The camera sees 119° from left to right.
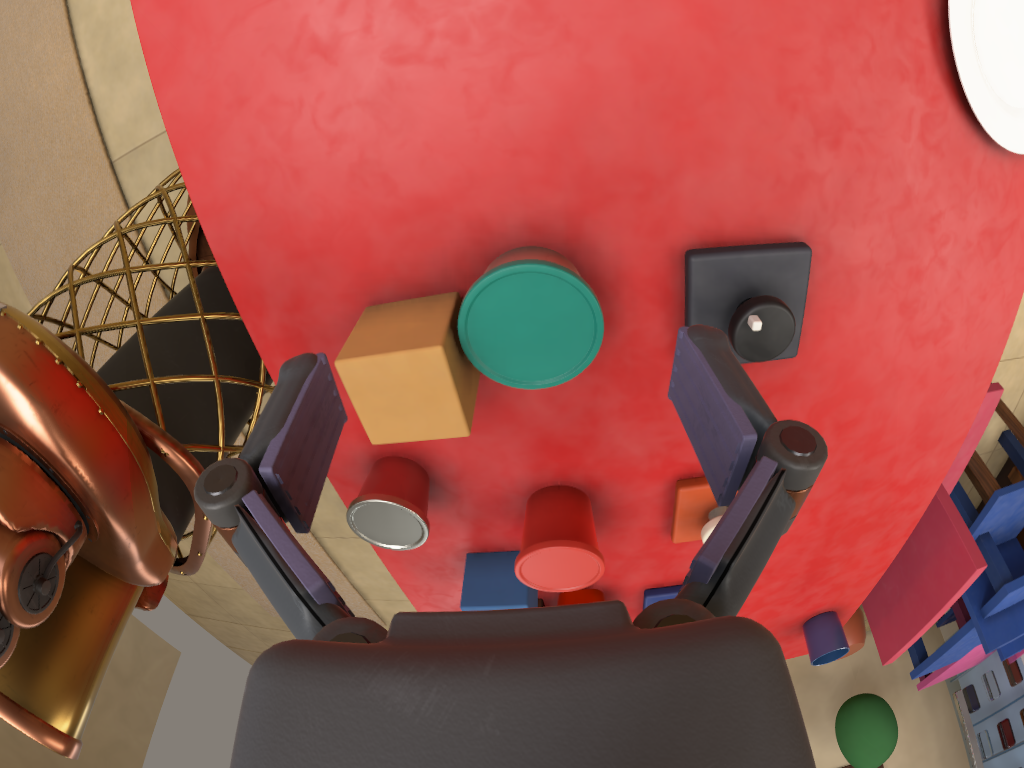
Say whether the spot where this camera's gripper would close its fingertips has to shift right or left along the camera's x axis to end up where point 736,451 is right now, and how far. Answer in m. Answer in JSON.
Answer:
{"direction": "right", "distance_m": 0.050}

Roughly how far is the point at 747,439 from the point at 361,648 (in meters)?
0.082

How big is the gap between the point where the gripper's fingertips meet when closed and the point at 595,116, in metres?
0.256

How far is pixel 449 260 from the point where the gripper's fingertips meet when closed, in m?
0.264

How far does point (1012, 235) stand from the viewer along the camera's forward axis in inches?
11.91

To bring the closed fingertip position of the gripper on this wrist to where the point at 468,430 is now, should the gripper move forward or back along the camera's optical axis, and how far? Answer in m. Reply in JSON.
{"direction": "forward", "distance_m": 0.238}

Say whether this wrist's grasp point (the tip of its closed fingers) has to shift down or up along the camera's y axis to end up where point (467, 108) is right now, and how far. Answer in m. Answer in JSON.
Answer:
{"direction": "up", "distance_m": 0.189}

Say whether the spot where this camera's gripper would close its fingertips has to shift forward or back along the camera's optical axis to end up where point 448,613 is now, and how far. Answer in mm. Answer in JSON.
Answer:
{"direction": "back", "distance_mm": 76}

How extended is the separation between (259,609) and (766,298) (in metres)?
3.182

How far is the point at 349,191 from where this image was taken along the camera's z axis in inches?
13.56

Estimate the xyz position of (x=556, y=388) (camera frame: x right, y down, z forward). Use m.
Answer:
(0.041, 0.004, 0.452)

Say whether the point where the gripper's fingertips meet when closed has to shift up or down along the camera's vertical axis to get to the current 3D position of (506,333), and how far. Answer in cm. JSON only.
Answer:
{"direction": "up", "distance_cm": 3.3}

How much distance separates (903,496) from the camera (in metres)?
0.544

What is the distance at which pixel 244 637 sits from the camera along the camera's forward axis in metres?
2.951

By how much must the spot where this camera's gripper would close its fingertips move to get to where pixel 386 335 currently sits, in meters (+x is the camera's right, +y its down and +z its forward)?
(-0.091, -0.033, 0.219)

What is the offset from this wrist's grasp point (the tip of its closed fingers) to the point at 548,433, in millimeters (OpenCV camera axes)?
(39, 53, 350)

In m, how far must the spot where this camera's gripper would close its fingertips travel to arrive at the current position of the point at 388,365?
0.220

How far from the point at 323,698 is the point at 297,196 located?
15.08 inches

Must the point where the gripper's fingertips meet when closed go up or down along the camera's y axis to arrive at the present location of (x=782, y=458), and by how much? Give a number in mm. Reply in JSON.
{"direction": "down", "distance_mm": 18}

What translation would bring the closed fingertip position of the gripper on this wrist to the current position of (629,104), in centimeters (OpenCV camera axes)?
(8.4, -19.1, 16.1)
